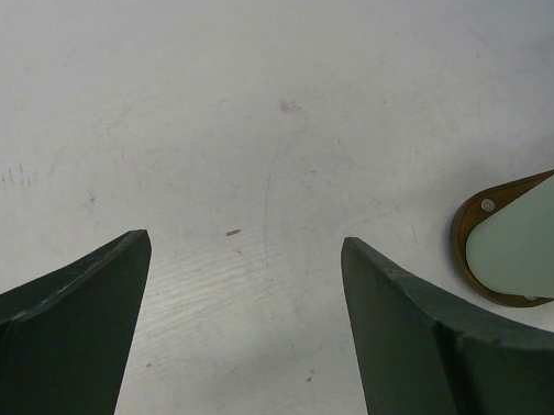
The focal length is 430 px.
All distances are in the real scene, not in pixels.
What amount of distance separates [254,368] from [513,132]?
1.060 feet

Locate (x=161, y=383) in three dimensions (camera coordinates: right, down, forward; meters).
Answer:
(-0.089, 0.136, 0.332)

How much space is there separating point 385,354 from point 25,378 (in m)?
0.07

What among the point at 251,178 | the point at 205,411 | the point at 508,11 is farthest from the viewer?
the point at 508,11

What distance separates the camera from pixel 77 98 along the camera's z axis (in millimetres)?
383

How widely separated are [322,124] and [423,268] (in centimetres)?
15.5

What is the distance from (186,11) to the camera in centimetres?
41.7

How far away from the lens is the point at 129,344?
0.429 feet

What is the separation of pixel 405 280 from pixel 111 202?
1.024 ft

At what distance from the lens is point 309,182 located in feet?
1.26

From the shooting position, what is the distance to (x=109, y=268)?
11.1cm

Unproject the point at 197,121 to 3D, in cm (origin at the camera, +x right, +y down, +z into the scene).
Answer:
(-7.3, -7.9, 38.9)

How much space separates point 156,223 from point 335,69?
0.22 m

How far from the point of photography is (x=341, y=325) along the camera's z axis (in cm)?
35.6

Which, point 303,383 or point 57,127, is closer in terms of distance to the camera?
point 303,383

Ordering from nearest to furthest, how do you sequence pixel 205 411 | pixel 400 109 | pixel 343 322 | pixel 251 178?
pixel 205 411 → pixel 343 322 → pixel 251 178 → pixel 400 109

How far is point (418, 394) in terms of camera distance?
3.12 inches

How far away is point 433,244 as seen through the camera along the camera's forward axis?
38.1cm

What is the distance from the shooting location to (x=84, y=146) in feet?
1.22

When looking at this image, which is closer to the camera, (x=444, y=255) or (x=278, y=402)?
(x=278, y=402)

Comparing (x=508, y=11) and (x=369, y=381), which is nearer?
(x=369, y=381)

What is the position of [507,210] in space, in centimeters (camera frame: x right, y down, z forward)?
(15.7, 0.2, 30.1)

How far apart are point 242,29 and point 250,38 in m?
0.01
